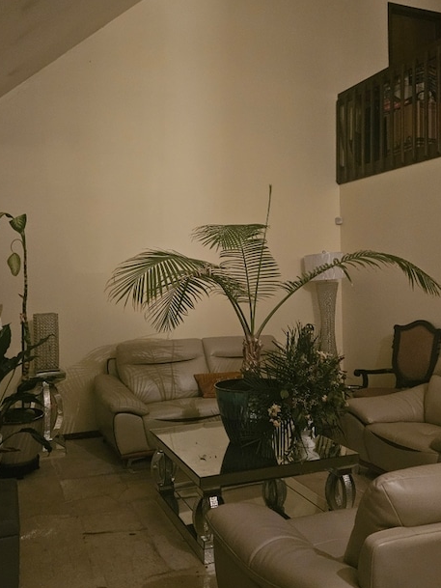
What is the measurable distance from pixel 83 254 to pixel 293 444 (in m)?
2.68

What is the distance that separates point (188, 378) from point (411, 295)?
203 centimetres

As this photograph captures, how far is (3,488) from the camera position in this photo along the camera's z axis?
2.65 meters

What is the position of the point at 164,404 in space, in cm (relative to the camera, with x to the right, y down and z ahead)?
(-43, 83, 431)

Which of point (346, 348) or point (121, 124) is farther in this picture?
point (346, 348)

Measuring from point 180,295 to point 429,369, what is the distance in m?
2.20

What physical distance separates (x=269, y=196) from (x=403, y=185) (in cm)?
117

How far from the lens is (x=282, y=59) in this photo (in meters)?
5.54

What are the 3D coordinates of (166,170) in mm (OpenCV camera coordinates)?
(-502, -1149, 5127)

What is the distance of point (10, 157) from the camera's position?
460cm

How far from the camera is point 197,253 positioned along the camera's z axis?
525cm

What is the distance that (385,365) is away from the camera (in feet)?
17.4

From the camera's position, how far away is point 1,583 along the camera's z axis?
91.8 inches

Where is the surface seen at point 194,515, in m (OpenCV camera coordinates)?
(-0.13, 1.06, 2.77)

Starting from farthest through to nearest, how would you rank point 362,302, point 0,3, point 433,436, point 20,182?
1. point 362,302
2. point 20,182
3. point 433,436
4. point 0,3

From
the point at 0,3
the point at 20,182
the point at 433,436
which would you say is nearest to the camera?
the point at 0,3

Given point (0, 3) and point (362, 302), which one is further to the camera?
point (362, 302)

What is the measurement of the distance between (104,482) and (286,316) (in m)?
2.59

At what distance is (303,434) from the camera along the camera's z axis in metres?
2.98

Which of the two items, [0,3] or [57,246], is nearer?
[0,3]

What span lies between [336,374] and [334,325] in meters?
2.77

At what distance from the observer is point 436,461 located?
10.4 ft

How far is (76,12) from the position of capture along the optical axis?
363 cm
